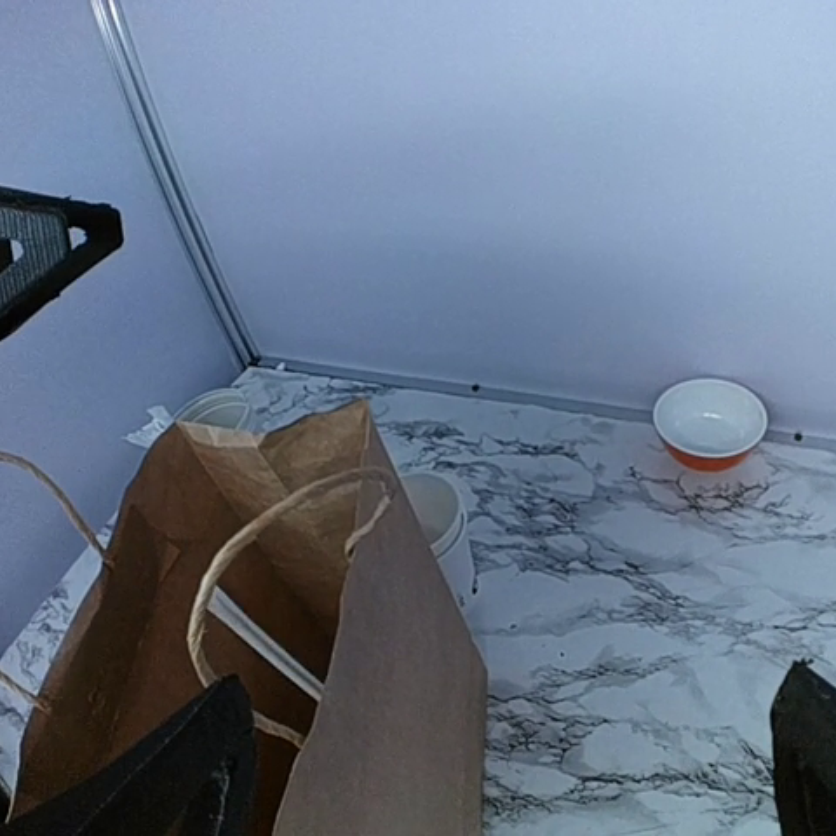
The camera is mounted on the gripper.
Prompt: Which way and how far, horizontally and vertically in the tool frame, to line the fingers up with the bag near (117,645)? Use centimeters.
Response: Aligning the claw with the bag near (117,645) in the end effector's frame takes 18.3cm left and 10.9cm down.

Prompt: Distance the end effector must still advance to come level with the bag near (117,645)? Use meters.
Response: In the pointing direction, the distance still to close between the jaws and the bag near (117,645) is 0.095m.

